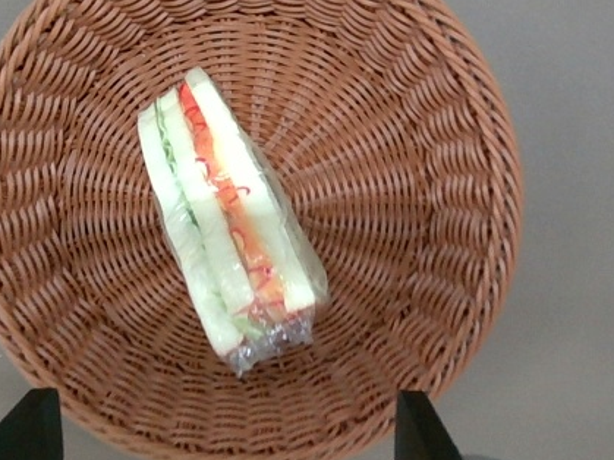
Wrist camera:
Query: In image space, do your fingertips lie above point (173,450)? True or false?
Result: True.
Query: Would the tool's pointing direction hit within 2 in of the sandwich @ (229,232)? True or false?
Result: True
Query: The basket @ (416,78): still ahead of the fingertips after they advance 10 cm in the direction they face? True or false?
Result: True
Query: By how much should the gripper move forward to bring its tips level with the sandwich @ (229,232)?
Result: 8.6 cm along the approach axis.
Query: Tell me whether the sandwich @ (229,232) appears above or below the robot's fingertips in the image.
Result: In the image, the sandwich @ (229,232) is above the robot's fingertips.
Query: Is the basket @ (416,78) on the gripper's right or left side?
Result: Right, as far as I can tell.
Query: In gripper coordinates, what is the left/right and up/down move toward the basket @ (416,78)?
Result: To center the basket @ (416,78) on the tool axis, the gripper moves 8.9 cm to the right and 10.2 cm up.
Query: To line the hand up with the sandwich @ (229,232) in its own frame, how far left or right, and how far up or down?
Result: You'd move 0.7 cm to the left and 3.2 cm up.
